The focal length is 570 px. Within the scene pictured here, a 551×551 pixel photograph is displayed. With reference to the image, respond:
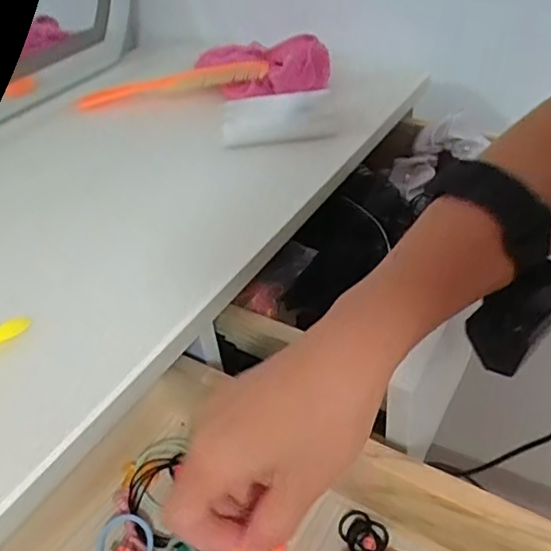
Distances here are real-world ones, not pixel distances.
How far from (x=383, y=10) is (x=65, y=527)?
0.509 metres

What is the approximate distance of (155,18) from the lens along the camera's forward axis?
31.94 inches

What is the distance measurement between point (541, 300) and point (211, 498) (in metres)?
0.182

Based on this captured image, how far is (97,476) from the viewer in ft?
1.324

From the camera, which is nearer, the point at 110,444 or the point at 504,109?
the point at 110,444

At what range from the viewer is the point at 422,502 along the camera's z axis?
30.9 centimetres

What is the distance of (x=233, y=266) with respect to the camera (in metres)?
0.655

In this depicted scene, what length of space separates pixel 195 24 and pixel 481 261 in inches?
25.60

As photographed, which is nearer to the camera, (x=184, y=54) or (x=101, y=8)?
(x=101, y=8)

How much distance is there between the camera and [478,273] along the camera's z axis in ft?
0.881

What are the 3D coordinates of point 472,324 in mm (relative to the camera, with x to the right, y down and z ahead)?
(102, 25, 295)

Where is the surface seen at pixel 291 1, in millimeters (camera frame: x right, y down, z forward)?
(18, -309, 643)

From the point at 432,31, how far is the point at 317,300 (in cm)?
28.4

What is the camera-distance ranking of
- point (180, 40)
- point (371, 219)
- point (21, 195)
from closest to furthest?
point (371, 219)
point (21, 195)
point (180, 40)

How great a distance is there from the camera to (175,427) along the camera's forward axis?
420 millimetres

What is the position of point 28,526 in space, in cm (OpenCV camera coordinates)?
(-16.4, 16.7, 38.1)

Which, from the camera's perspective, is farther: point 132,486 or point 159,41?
point 159,41

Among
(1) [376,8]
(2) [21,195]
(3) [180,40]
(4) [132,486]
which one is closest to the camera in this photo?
(4) [132,486]

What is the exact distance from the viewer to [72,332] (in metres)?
0.672

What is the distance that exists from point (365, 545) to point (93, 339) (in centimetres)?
44.1

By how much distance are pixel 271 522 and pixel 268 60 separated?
1.632ft

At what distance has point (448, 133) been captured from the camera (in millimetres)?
572

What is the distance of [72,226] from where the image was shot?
2.152ft
